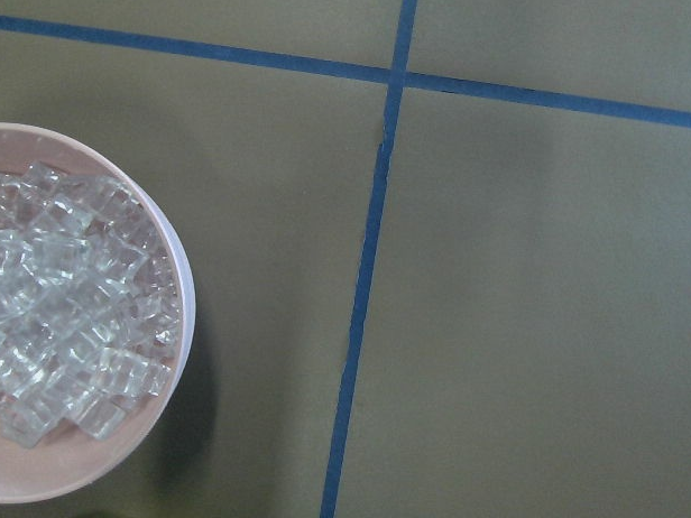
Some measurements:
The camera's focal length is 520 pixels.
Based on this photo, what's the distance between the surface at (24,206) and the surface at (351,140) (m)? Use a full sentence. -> The distance separating the surface at (24,206) and the surface at (351,140) is roughly 0.211 m.
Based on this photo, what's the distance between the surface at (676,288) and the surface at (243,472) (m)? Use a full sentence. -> The distance separating the surface at (676,288) and the surface at (243,472) is roughly 0.323 m.
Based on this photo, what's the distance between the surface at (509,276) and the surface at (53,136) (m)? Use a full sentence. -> The distance separating the surface at (509,276) and the surface at (53,136) is roughly 0.286 m.
